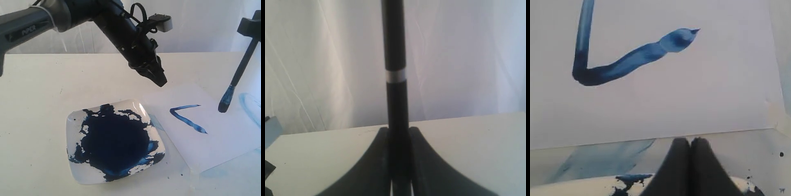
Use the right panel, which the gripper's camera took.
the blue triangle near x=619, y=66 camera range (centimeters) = 30
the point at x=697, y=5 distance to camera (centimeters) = 33
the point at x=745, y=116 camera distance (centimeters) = 31
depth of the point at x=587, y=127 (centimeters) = 28
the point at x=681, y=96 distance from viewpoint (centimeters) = 30
